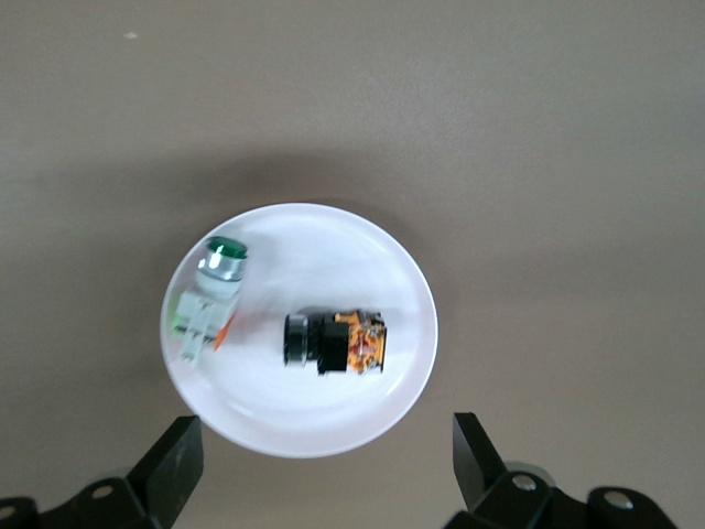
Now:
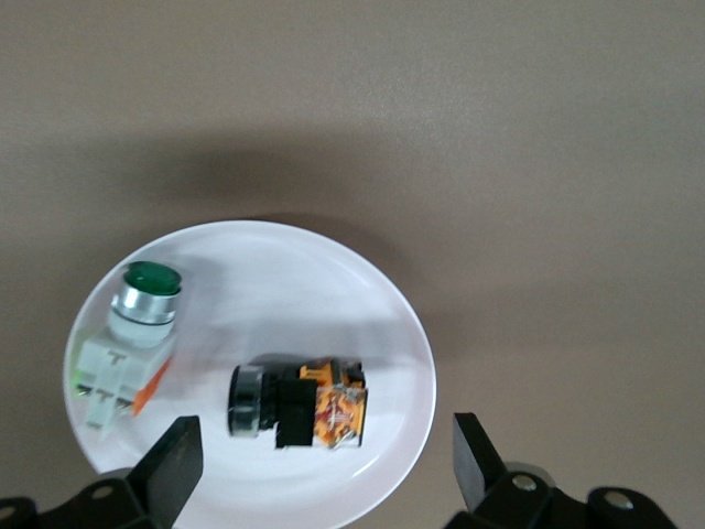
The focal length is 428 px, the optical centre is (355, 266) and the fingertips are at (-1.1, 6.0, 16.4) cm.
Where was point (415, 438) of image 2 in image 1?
[423, 368]
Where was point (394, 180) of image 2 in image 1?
[402, 171]
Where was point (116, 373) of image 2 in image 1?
[205, 315]
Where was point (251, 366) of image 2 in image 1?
[298, 314]
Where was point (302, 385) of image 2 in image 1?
[338, 325]
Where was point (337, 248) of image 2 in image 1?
[362, 223]
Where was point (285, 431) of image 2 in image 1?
[326, 362]
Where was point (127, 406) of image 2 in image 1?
[211, 341]
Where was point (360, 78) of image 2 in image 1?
[375, 98]
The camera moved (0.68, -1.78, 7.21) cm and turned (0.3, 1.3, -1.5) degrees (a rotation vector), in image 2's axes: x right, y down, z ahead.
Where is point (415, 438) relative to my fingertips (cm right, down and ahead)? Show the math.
Same point in image 1: (423, 368)
Lens distortion: small
With the camera's turn undone = (423, 368) rotated by (-0.3, -1.3, 1.5) degrees = (410, 372)
Parallax in y = 372 - 438 = -66 px
Pixels from centre = 372 - 266 = 106 px
Depth = (focal length * move down - pixels from centre * move ahead) / parallax = (428 * (-1.78) - 106 * 7.21) / (-66) = (-761.84 - 764.26) / (-66) = -1526.1 / (-66) = 23.1 cm
Right of the camera = (x - centre x) * depth / focal length = (415 - 355) * 23.1 / 428 = 3.2 cm
Down from the camera = (y - centre y) * depth / focal length = (438 - 266) * 23.1 / 428 = 9.3 cm
Offset = (right, down, depth) - fingertips = (3.2, 9.3, 23.1) - (-1.1, 6.0, 16.4) = (4.3, 3.3, 6.7) cm
Between the fingers? no
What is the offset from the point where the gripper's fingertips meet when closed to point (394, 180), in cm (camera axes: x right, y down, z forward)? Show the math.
Same point in image 1: (402, 171)
Lens distortion: small
With the camera's turn undone = (402, 171) rotated by (-0.3, -1.3, 1.5) degrees = (395, 175)
Parallax in y = 175 - 180 = -5 px, too small to triangulate
Estimated depth: about 20.7 cm
Right of the camera = (x - centre x) * depth / focal length = (394 - 355) * 20.7 / 428 = 1.9 cm
Down from the camera = (y - centre y) * depth / focal length = (180 - 266) * 20.7 / 428 = -4.2 cm
Offset = (right, down, depth) - fingertips = (1.9, -4.2, 20.7) - (-1.1, 6.0, 16.4) = (3.0, -10.2, 4.3) cm
Between the fingers? no
